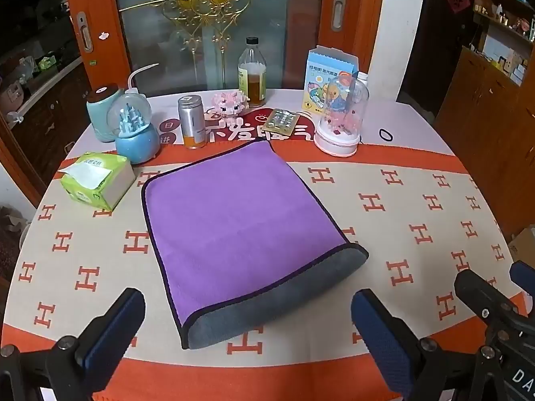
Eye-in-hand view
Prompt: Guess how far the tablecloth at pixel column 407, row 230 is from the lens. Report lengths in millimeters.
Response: 392 mm

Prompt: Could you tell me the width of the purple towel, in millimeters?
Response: 290 mm

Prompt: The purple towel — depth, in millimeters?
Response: 400 mm

